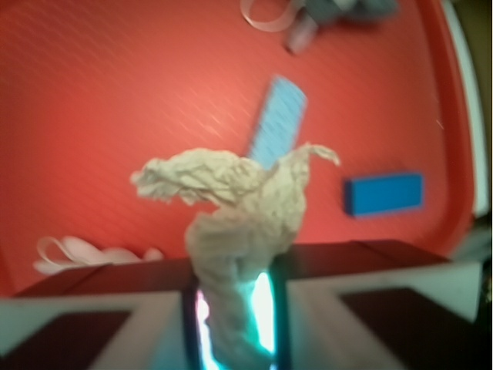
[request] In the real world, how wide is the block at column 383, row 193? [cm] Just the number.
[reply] 2.8
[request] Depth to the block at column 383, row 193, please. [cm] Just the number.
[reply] 18.6
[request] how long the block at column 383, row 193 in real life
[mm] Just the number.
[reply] 64
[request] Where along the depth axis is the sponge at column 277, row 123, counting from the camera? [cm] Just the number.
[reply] 16.7
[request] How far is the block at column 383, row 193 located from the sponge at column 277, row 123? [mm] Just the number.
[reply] 97
